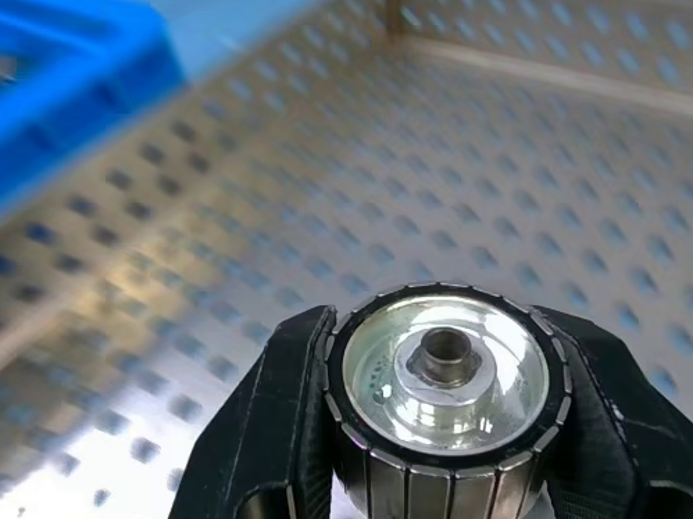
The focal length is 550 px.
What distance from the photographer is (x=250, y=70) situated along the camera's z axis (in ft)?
0.700

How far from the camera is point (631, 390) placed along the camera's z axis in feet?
0.216

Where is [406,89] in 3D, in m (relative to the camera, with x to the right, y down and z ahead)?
(0.027, -0.077, 0.249)

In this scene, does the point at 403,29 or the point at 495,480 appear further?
the point at 403,29

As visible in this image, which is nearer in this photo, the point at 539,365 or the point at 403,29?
the point at 539,365

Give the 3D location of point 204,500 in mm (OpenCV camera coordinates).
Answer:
(-15, 26, 57)

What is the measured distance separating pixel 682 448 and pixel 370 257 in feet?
0.452

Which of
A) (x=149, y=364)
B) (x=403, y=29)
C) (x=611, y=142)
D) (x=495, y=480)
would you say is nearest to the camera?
(x=495, y=480)

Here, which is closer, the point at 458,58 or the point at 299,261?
the point at 299,261

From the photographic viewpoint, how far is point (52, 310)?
17.6cm

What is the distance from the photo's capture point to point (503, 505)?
7.3cm

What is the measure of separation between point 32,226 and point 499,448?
15.8 cm

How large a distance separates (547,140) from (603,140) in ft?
0.070

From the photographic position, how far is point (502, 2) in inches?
9.01

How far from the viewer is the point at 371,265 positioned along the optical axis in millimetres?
189

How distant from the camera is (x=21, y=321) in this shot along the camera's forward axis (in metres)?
0.177

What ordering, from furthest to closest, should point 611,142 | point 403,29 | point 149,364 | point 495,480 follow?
point 403,29
point 611,142
point 149,364
point 495,480

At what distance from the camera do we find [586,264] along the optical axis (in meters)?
0.175

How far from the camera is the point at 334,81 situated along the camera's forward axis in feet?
0.818

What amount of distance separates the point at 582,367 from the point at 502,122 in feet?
0.576

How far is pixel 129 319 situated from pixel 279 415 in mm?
135

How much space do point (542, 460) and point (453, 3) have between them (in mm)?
223

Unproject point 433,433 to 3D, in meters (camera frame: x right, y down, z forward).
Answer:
(0.012, 0.024, 0.074)
